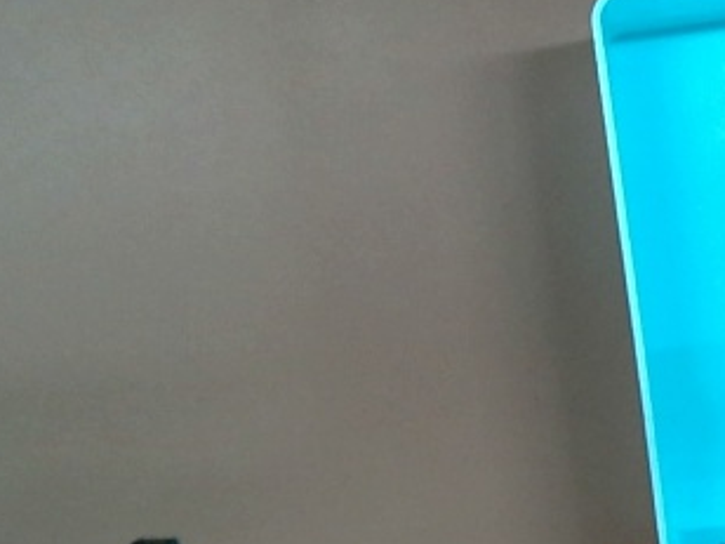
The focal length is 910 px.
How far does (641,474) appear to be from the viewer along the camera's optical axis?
0.531 meters

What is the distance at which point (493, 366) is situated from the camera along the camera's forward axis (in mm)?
542

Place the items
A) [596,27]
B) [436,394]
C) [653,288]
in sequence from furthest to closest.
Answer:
[436,394]
[653,288]
[596,27]

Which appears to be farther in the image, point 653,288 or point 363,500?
point 363,500

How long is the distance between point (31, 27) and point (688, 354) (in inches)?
17.10

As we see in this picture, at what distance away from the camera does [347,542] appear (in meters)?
0.577

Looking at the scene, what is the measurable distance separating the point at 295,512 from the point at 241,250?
0.164m

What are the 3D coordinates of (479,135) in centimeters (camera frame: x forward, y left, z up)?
(52.6, -6.8, 8.0)

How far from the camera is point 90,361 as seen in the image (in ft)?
1.959

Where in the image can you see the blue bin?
(627, 276)

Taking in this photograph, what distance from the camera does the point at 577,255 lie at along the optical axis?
1.713 feet

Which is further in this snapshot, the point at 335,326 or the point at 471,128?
the point at 335,326

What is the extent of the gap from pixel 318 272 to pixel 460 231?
8.8 centimetres

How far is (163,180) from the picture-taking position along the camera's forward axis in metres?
0.571

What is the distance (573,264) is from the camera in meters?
0.524

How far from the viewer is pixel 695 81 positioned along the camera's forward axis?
1.599 feet

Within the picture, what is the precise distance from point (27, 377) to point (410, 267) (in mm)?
251

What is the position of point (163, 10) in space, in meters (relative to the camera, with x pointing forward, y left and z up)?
(0.557, 0.115, 0.154)
